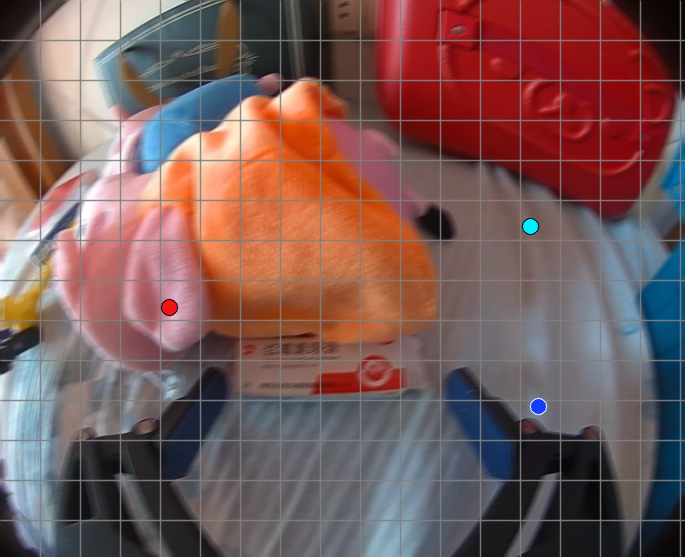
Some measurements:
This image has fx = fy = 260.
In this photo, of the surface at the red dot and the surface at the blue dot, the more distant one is the surface at the blue dot.
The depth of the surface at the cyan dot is 14.9 cm.
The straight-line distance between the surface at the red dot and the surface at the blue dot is 16.3 cm.
